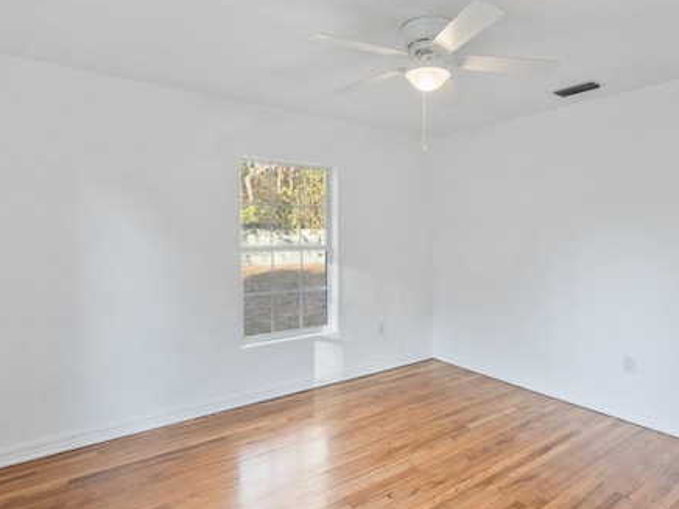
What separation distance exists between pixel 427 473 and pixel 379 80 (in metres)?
2.19

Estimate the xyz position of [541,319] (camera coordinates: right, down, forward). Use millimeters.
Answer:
(1771, 572, 3765)

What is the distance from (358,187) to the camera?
4.24 metres

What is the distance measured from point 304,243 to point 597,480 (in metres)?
2.80

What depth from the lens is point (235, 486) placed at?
99.0 inches

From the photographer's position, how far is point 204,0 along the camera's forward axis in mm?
2084

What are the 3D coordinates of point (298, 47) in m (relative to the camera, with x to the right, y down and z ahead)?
(-0.21, -1.14, 2.53)

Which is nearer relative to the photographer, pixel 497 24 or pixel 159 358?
pixel 497 24

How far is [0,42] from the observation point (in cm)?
265

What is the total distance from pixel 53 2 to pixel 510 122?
334cm

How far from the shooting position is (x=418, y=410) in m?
3.46

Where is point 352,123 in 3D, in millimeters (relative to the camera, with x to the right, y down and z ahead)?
(140, -1203, 4174)

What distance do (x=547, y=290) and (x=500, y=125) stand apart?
5.14 feet

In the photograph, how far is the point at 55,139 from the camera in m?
2.98

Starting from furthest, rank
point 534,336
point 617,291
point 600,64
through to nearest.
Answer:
point 534,336
point 617,291
point 600,64

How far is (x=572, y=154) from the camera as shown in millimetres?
3484

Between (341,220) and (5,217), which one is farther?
(341,220)

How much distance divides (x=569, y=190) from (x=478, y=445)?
83.9 inches

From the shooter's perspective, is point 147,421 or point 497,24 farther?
point 147,421

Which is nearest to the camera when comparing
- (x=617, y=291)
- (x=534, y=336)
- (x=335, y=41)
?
(x=335, y=41)

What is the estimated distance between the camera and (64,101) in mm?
2991

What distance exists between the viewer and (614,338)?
10.6 ft

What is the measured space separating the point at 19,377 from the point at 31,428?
332 millimetres
